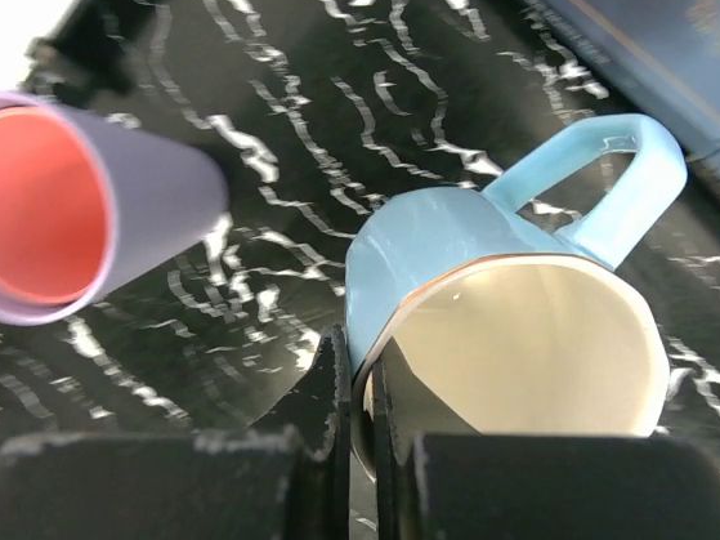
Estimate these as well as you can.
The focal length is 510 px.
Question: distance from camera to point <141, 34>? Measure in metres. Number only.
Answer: 0.299

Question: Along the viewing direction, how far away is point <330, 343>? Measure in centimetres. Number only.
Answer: 13.0

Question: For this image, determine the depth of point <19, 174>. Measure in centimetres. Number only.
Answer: 21.1

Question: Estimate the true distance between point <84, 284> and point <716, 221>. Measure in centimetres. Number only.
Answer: 31.8

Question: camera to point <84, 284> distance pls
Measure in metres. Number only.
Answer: 0.220

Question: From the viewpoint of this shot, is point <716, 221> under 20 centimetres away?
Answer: Nope

